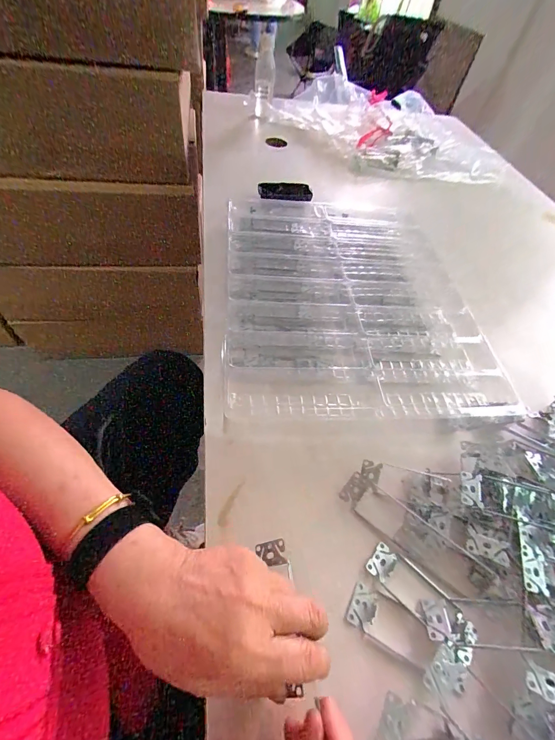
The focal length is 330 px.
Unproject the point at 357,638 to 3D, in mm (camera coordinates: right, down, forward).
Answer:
(69, 233, 288)

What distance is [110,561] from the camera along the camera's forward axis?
9.03 inches

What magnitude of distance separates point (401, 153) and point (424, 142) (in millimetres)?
115

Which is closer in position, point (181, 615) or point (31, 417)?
point (181, 615)

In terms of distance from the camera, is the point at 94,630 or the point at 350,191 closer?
the point at 94,630

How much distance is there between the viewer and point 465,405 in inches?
15.96

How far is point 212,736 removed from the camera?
24.3 centimetres

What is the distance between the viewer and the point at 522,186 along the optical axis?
0.85 meters

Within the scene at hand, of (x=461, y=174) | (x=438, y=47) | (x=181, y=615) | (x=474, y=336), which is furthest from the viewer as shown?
(x=438, y=47)

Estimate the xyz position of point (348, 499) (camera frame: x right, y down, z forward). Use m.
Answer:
(0.076, 0.139, 0.356)

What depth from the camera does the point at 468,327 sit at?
490 millimetres

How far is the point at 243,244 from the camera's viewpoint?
1.724 ft

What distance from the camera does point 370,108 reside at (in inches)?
35.46

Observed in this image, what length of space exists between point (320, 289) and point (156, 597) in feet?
1.35

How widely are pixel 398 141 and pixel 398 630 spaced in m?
1.05

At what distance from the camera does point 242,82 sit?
2.12 m

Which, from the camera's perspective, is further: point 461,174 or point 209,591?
point 461,174

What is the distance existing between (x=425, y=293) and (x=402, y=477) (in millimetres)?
290

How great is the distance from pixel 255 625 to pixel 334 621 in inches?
4.79

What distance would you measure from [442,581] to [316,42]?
2.60m

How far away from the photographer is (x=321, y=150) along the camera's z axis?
2.908ft

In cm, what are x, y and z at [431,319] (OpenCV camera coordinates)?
(22.9, -7.5, 49.3)

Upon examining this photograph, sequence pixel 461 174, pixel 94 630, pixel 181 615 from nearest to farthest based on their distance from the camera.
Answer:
pixel 181 615
pixel 94 630
pixel 461 174
